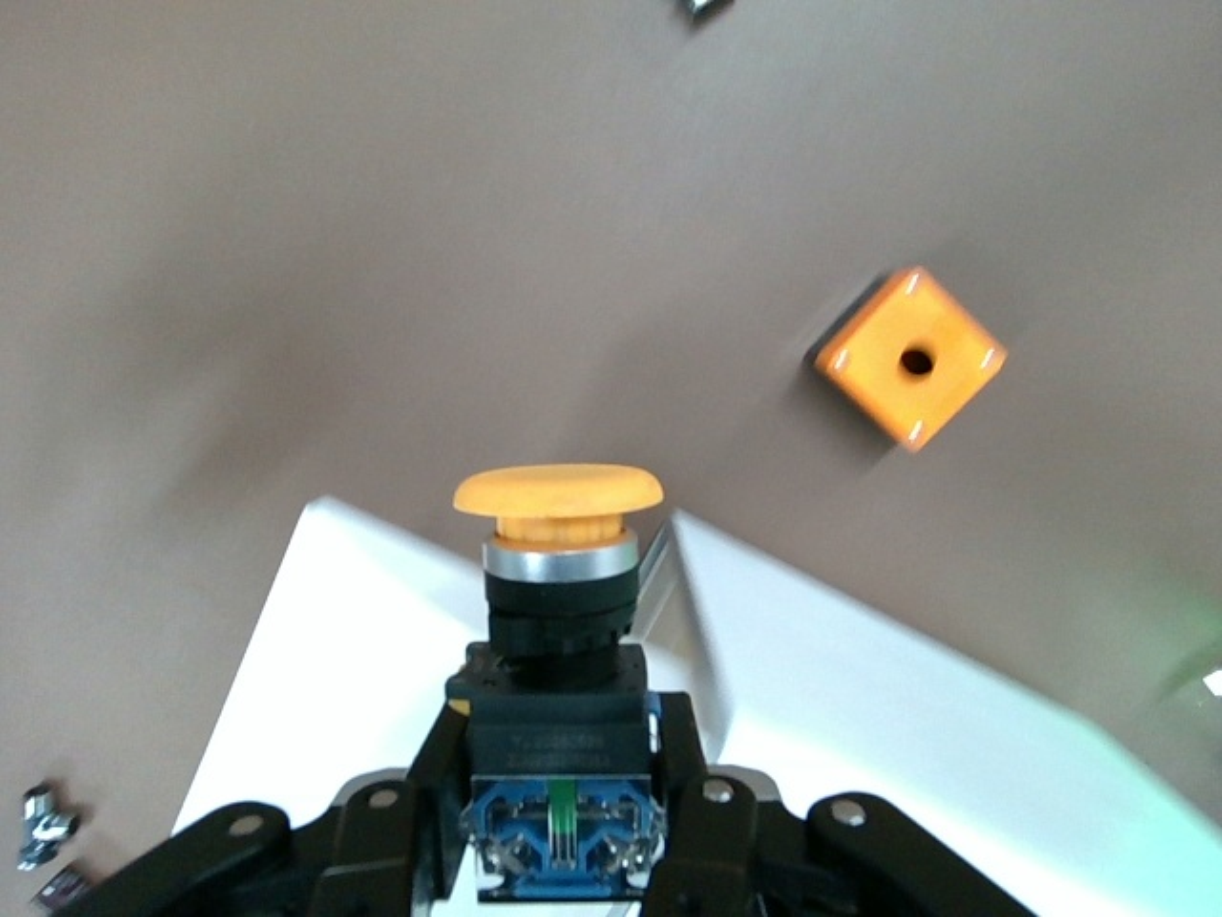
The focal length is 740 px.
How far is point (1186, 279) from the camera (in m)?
0.476
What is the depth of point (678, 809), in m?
0.114
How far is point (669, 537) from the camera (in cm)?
48.1
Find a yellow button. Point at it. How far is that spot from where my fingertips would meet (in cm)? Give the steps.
Where the fingertips would meet: at (566, 730), depth ~ 16.4 cm
Yellow button: at (558, 501), depth ~ 13.3 cm
Ahead = object depth - fingertip depth = 13.3 - 16.4 = -3.1 cm
Right of the fingertips ~ 0.1 cm
Down from the fingertips ~ -5.3 cm
Straight-line distance = sqrt(ahead**2 + right**2 + down**2) = sqrt((-3.1)**2 + 0.1**2 + (-5.3)**2) = 6.1 cm
